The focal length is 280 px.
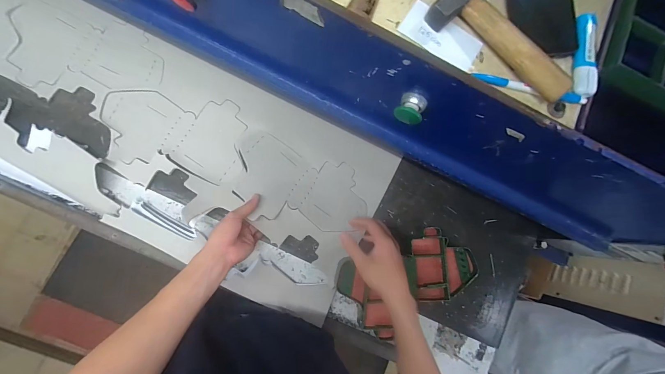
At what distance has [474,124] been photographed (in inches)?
14.83

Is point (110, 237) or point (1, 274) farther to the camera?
point (1, 274)

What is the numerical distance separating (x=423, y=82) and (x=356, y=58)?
0.289 ft

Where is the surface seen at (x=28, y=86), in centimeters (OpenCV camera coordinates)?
(-57.4, -19.1, 53.4)

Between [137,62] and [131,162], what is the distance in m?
0.20

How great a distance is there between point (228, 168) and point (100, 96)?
0.28 metres

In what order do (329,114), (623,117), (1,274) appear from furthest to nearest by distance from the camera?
1. (1,274)
2. (623,117)
3. (329,114)

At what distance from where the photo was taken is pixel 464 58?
32.1cm

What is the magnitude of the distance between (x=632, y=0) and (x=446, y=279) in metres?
0.50

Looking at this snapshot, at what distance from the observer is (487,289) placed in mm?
630

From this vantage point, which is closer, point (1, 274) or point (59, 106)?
point (59, 106)

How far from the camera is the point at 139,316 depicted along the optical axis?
364mm

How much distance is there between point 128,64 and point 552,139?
0.74 metres

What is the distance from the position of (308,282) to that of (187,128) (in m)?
0.41

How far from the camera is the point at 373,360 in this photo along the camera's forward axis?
0.66 meters

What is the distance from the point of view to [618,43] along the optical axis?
0.34 m

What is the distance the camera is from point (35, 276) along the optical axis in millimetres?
1345

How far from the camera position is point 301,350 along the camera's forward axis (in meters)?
0.39

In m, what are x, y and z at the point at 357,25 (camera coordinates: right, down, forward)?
(0.027, -0.171, 0.298)

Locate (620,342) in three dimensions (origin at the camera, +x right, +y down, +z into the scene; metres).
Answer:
(0.876, 0.472, 0.857)

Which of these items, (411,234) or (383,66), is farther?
(411,234)

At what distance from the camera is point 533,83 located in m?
0.31

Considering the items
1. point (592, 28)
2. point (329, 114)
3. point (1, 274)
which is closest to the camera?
point (592, 28)
